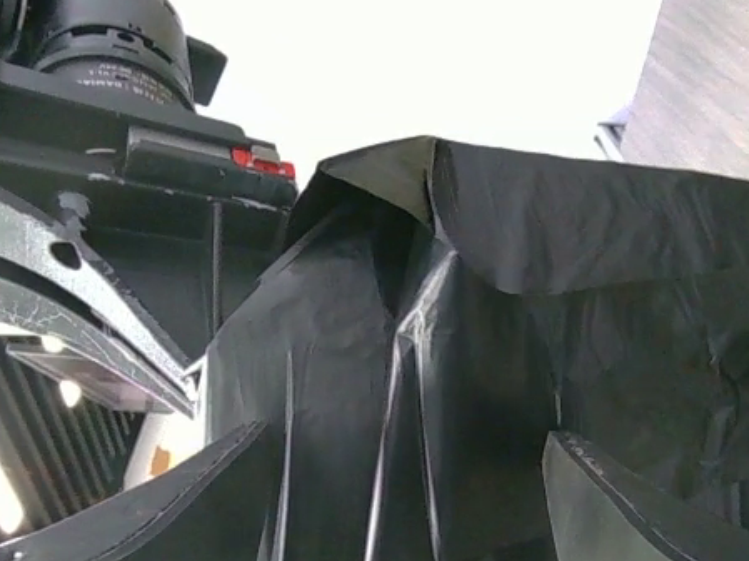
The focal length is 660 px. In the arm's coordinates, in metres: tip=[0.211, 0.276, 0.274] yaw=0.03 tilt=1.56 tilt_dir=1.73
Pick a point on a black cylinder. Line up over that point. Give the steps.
Black cylinder: at (109, 35)
Where the gripper would land: (405, 438)
Offset right in the image ~ -0.003 m
Offset up in the image ~ 0.144 m
Image right, in the arm's axes = (cos(yaw), sin(yaw)) = (cos(0.03), sin(0.03)) = (1.000, 0.030)
Image up, in the arm's axes = (-sin(yaw), cos(yaw)) = (-0.030, 1.000)
Move = offset right * image right + offset up * image up = -0.003 * (1.000, 0.030) + 0.144 * (-0.030, 1.000) = (-0.007, 0.144) m
Goal = tip + move = (0.211, 0.276) + (-0.007, 0.144) = (0.204, 0.420) m
Length of the move = sqrt((-0.007)**2 + 0.144**2) = 0.144 m
Lined up to begin with (within 0.02 m)? 0.144 >= 0.02, so no
